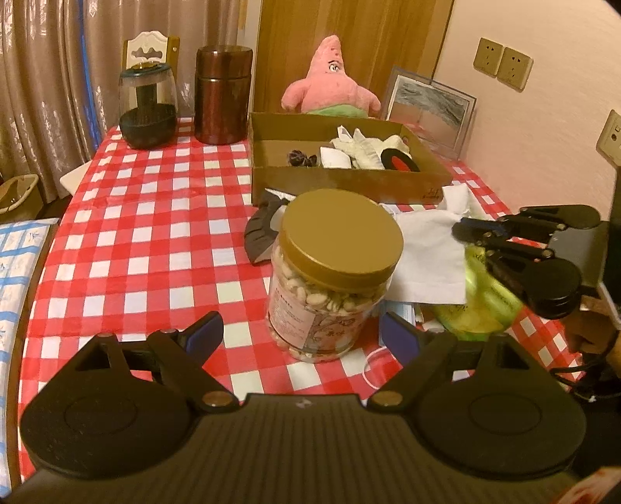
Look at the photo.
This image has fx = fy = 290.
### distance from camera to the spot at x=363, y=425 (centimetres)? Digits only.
5.2

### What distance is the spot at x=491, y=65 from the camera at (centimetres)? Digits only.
47.1

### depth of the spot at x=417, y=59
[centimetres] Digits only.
62.7

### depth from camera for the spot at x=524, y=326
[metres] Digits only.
0.311

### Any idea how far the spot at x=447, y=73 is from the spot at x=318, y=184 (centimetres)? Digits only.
58.3

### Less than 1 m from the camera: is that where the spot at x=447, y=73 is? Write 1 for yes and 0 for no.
1

